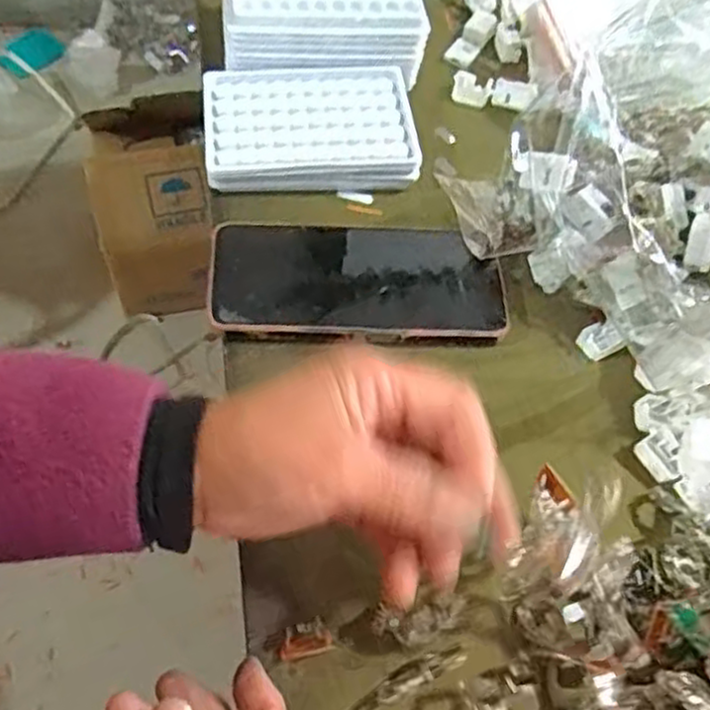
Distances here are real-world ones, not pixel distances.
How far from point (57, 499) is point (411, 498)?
13.4 cm

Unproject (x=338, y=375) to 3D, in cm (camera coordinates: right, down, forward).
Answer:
(-0.7, 0.9, 28.5)

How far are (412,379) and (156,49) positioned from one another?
5.305 ft

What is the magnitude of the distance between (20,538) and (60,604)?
2.755 feet

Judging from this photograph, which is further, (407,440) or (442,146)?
(442,146)

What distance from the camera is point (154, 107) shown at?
48.87 inches

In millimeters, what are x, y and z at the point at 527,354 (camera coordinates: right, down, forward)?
(97, 1, 425)

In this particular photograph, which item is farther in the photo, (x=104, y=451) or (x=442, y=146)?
(x=442, y=146)

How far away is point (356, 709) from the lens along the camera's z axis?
30.5 cm

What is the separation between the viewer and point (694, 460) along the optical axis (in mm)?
370

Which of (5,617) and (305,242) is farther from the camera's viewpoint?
(5,617)

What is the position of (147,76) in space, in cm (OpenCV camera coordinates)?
(-46.7, -61.1, 171.9)

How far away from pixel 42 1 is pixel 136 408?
67.06 inches

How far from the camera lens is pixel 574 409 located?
404 millimetres

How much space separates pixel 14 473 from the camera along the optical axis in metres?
0.269

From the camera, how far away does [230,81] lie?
500mm

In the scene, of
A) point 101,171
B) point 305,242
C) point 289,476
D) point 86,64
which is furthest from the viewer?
point 86,64

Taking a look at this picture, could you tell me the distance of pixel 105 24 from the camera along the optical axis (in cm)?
168.5

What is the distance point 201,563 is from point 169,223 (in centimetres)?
52.0

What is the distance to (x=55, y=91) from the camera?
1.614m

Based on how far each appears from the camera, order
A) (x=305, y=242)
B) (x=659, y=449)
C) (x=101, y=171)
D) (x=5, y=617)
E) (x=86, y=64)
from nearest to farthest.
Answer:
(x=659, y=449) → (x=305, y=242) → (x=5, y=617) → (x=101, y=171) → (x=86, y=64)

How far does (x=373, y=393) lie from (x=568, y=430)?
0.508 ft

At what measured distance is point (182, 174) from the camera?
1.132m
